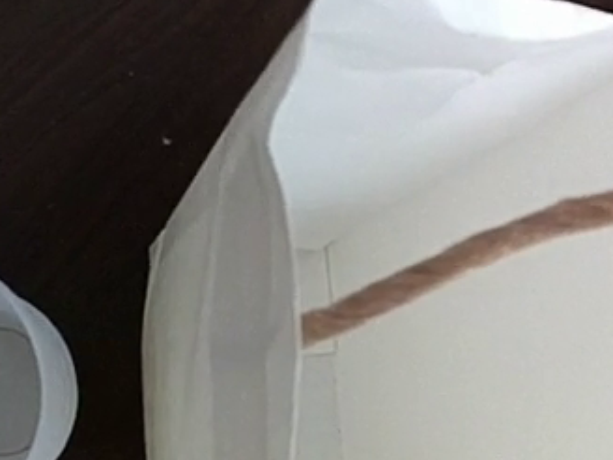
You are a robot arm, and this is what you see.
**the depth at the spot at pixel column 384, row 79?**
Approx. 15.0 cm.

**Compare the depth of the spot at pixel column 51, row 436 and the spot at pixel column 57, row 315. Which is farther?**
The spot at pixel column 57, row 315.

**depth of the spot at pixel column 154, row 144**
Approx. 38.2 cm.

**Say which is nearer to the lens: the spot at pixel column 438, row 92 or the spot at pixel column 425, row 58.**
The spot at pixel column 425, row 58.

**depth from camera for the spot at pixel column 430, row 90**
Approx. 16.0 cm.

